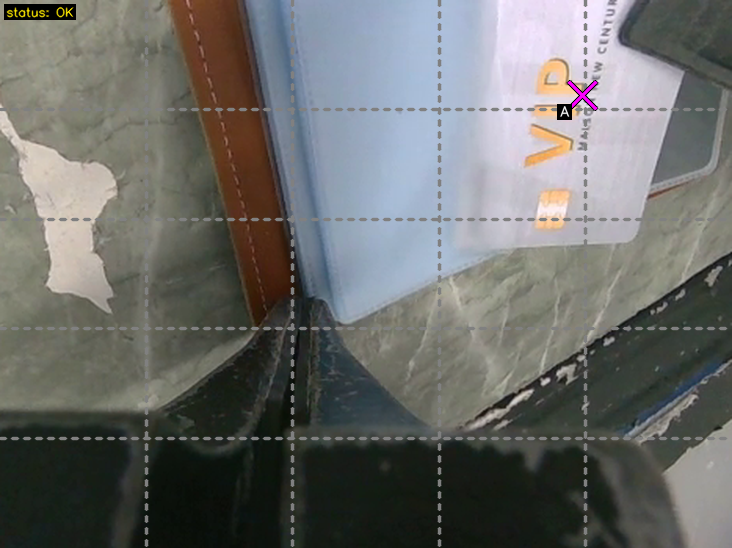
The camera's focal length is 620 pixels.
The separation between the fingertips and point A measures 8.1 centimetres.
